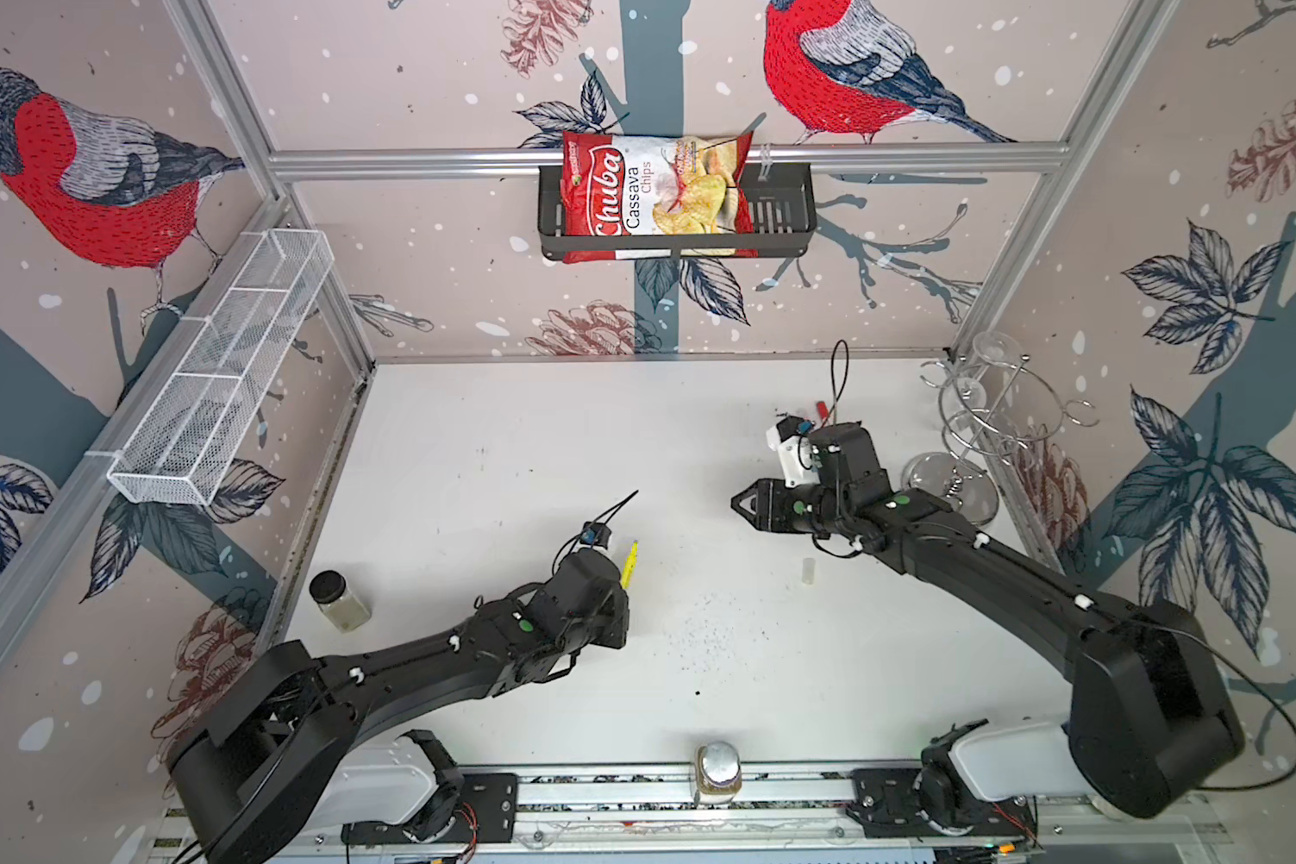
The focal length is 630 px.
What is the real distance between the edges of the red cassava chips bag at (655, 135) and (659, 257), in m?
0.17
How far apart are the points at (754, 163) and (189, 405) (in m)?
0.81
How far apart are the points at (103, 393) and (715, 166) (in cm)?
79.0
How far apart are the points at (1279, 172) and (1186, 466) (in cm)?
33.0
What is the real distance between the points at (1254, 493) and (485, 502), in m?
0.98
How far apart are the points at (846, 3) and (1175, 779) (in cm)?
88.2
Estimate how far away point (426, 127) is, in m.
0.92
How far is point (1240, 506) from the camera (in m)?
0.68
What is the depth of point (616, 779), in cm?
77.7
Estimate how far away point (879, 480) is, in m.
0.68
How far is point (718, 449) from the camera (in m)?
1.10
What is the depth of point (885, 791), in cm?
75.0
